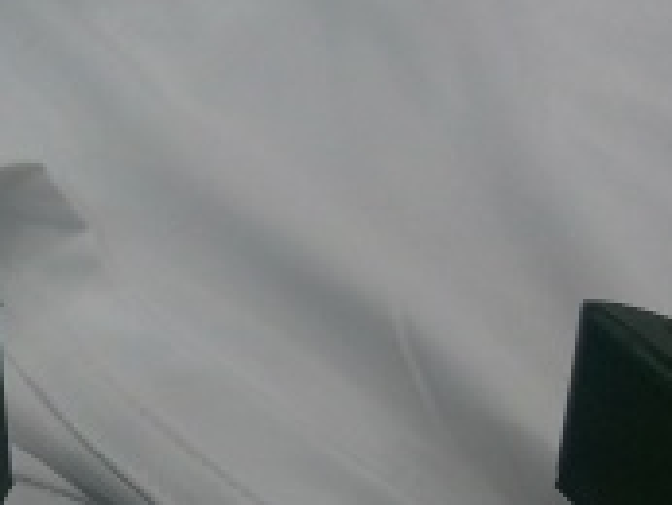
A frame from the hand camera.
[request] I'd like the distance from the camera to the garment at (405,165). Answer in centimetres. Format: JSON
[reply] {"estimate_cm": 15.4}
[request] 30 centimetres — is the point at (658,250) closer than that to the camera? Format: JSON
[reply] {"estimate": true}
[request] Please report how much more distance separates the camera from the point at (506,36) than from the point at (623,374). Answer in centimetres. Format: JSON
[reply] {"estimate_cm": 9.3}
